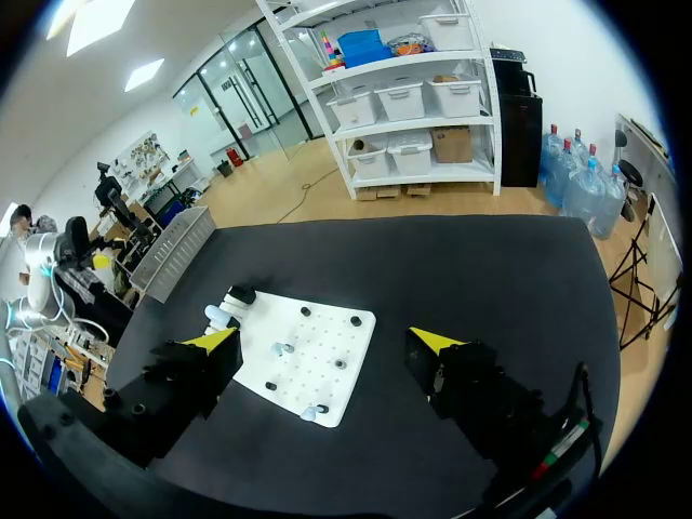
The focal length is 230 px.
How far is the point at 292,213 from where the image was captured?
207.1cm

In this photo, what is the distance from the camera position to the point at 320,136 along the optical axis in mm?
3398

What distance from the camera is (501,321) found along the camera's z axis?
21.5 cm

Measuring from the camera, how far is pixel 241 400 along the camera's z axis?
266mm

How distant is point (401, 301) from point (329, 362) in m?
0.125

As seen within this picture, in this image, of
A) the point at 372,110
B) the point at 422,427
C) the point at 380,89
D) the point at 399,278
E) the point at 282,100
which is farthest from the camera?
the point at 282,100

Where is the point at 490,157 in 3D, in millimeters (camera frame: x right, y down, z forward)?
(1236, -742, 1358)

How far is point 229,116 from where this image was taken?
346.6 cm

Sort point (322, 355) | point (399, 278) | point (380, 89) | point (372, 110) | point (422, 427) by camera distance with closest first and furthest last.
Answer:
point (422, 427) → point (322, 355) → point (399, 278) → point (380, 89) → point (372, 110)

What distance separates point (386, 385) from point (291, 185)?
2.500 metres

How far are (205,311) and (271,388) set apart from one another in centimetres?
18.5

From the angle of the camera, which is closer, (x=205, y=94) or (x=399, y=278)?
(x=399, y=278)

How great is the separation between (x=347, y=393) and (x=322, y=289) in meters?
0.169

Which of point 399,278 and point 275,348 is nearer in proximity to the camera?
point 275,348

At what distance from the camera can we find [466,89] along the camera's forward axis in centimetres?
84.5

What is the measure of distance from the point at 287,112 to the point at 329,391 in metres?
3.859

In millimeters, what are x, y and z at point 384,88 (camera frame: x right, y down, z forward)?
(324, -1016, 1122)

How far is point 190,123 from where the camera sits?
11.695 ft

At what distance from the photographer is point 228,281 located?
464 mm

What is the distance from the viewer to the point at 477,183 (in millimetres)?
1442

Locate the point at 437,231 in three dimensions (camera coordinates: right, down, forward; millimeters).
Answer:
(173, -33, 348)

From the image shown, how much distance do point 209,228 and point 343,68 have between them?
1.238 meters

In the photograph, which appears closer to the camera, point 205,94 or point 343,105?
point 343,105
